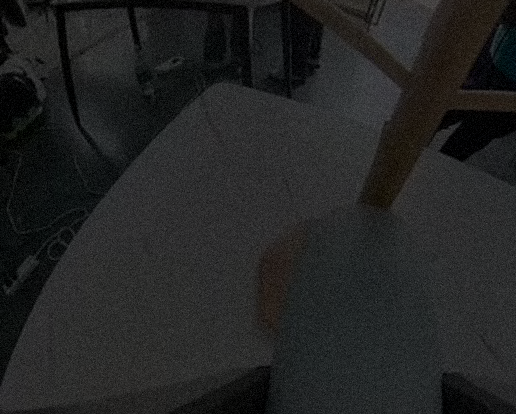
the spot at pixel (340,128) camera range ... 434 millimeters
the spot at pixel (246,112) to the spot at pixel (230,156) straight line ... 109 millimeters
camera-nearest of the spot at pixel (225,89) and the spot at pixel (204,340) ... the spot at pixel (204,340)
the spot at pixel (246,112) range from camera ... 458 millimeters
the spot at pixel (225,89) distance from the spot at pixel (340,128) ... 222 millimeters
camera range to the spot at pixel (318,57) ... 2150 millimeters
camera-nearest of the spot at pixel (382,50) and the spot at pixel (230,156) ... the spot at pixel (382,50)
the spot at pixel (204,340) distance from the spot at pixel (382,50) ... 264 millimeters
